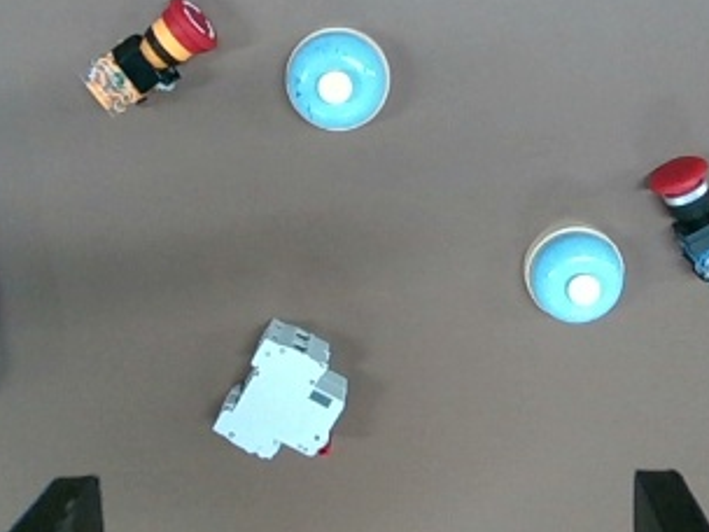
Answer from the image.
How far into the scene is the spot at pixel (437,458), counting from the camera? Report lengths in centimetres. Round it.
64 centimetres.

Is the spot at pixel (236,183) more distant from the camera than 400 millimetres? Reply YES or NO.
YES.

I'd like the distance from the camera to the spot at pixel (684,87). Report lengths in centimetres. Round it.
55 centimetres.

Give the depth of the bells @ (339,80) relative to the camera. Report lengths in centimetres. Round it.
52 centimetres.

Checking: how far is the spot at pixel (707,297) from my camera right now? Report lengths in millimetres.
594 millimetres.

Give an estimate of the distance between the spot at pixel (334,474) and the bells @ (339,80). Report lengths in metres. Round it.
0.28 metres.

